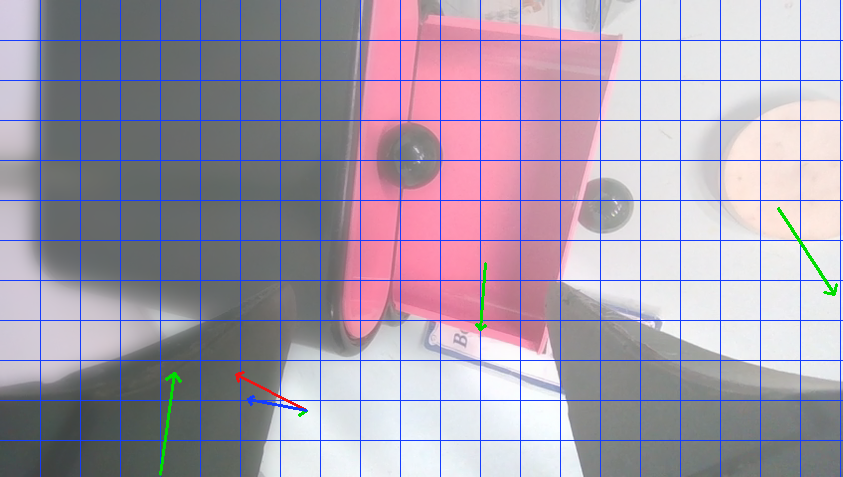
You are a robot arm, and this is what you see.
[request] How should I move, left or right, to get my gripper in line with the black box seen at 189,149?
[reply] left
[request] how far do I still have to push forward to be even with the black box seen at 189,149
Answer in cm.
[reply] 7.8
